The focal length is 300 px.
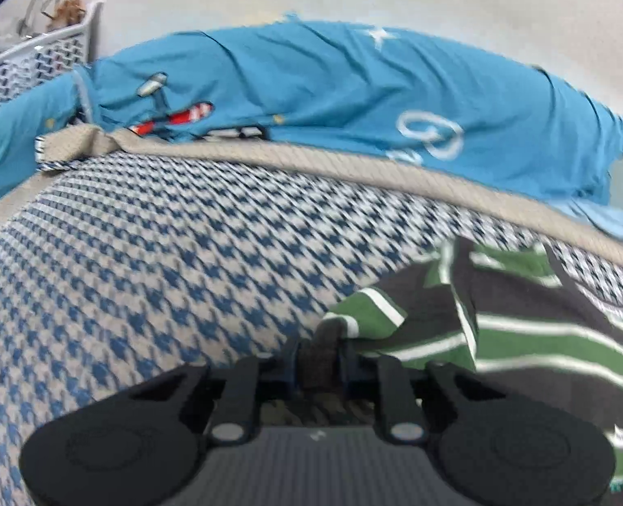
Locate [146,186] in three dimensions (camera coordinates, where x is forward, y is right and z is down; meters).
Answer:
(0.303, -0.188, -0.078)

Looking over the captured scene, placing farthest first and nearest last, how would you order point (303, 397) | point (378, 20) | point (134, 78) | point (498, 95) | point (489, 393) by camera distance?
point (134, 78) > point (378, 20) > point (498, 95) > point (303, 397) > point (489, 393)

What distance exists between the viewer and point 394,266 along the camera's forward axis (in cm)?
22.1

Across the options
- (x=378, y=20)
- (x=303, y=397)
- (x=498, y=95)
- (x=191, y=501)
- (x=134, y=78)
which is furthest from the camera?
(x=134, y=78)

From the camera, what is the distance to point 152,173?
0.33 m

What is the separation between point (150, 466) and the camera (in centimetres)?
4.2

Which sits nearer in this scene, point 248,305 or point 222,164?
point 248,305

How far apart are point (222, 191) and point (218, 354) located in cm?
17.6

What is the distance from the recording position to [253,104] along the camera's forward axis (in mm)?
337

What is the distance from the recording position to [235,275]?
0.701ft

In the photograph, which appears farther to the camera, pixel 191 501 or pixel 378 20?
pixel 378 20

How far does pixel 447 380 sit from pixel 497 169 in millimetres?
289

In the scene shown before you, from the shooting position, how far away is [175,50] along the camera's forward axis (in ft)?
1.11

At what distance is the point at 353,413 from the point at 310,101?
0.31 m

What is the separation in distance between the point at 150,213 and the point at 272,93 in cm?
19.4

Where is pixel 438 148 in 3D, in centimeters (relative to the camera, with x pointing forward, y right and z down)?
(29.5, 13.7, -11.5)

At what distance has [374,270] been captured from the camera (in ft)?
0.72

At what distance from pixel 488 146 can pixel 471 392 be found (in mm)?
292

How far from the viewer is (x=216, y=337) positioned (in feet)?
0.58

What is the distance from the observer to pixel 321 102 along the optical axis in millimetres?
310

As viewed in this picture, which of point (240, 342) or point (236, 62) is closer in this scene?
point (240, 342)

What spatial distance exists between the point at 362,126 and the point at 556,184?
0.23 metres

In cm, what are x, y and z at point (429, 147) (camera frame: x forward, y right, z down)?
(29.8, 12.7, -11.6)
